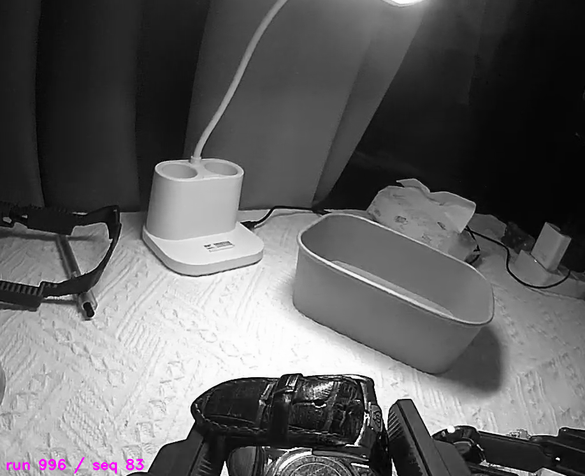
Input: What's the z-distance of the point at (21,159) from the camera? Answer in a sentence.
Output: It's roughly 12.3 inches from the lens.
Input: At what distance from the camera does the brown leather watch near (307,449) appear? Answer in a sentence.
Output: I'd say 3.4 inches.
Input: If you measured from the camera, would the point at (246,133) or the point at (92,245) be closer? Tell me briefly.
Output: Closer: the point at (92,245)
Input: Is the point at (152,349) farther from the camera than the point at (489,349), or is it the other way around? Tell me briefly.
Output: Probably the point at (489,349).
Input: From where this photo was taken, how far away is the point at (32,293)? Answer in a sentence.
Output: I'd say 9.1 inches.
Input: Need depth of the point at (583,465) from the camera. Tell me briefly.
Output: 5.7 inches or so.
